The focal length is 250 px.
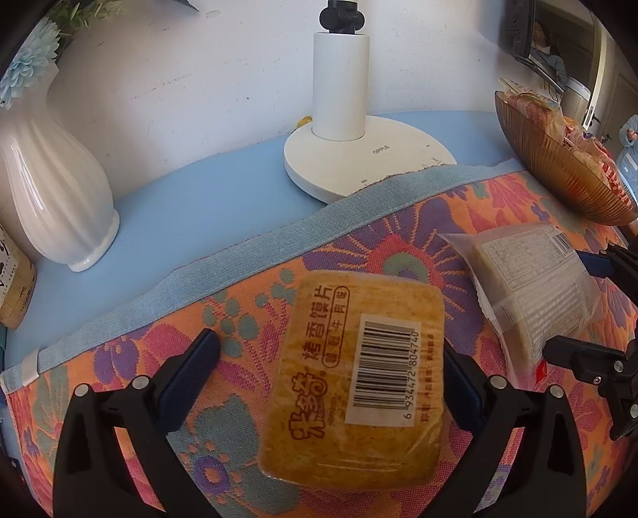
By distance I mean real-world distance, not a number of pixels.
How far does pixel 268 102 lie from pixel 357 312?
0.789ft

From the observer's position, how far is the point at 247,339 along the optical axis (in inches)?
4.29

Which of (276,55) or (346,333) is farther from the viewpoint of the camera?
(276,55)

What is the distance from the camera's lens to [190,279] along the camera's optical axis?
12.6 centimetres

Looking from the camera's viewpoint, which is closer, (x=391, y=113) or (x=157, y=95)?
(x=157, y=95)

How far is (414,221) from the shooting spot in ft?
0.460

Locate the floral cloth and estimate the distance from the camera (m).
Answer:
(247, 303), 0.119 m

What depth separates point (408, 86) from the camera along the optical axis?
0.885 feet

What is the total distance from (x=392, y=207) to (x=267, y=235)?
7.7 centimetres

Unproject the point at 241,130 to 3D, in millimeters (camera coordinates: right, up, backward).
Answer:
(-84, 140, -228)

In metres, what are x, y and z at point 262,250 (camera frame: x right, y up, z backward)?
(-0.032, 0.006, -0.135)

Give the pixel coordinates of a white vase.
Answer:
(56, 187)

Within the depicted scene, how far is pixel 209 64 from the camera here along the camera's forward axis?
155 mm

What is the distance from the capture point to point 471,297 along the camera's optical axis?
0.120 meters

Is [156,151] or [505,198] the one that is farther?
[156,151]

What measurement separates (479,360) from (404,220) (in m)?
0.092

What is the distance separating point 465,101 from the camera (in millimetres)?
329

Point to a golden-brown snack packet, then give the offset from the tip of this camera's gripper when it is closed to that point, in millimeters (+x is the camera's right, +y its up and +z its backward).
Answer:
(355, 375), offset (11, 0, 62)

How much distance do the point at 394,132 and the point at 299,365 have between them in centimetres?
23.5

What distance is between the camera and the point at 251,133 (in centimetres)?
23.7

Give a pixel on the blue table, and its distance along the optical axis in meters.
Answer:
(180, 207), 0.180 meters
